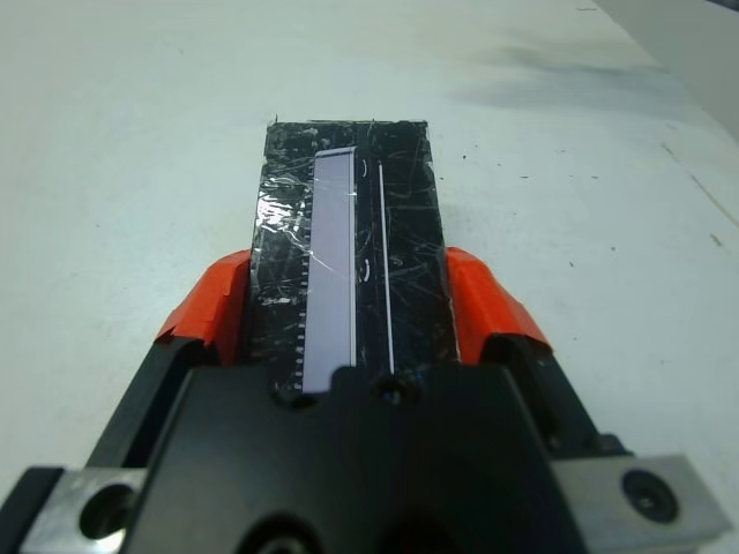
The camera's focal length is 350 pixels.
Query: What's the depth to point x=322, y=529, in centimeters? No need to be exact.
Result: 4 cm
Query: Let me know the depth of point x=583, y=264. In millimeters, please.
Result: 141 mm
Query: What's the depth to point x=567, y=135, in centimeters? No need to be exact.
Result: 20 cm
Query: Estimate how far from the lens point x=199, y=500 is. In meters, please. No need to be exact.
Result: 0.04 m
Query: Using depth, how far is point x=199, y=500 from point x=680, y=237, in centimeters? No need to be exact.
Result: 21 cm
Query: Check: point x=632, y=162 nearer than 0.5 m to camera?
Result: Yes
